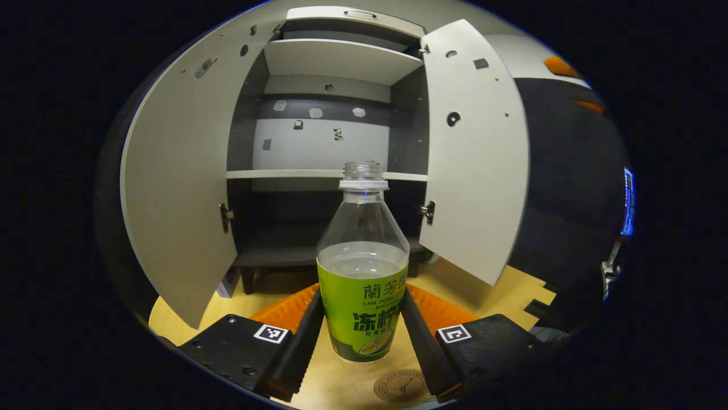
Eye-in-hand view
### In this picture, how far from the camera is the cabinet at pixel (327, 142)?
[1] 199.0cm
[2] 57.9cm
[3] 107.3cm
2

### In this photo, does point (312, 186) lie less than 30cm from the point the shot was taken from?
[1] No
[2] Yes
1

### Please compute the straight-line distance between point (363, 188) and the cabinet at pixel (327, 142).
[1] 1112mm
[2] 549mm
2

